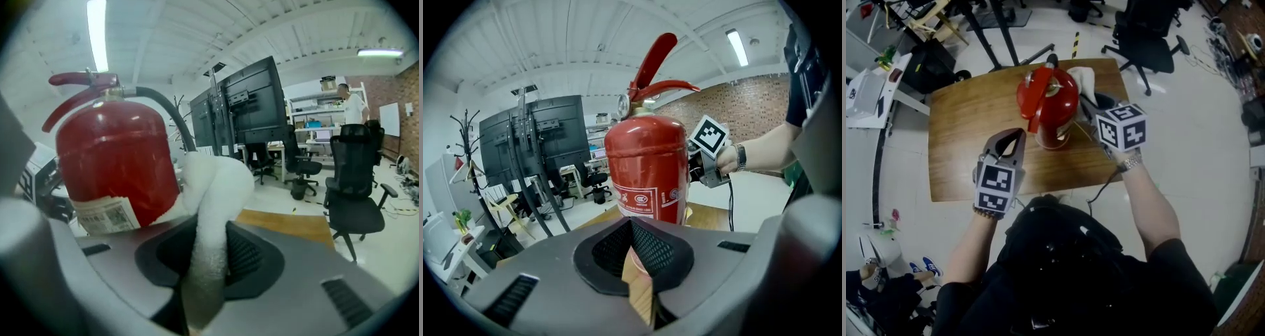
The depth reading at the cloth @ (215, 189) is 10.1 cm.
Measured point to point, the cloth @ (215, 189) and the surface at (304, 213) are 164.9 cm apart.
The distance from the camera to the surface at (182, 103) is 225.1 cm.
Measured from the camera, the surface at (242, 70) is 70.4 cm away.
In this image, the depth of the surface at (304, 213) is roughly 104.7 cm.
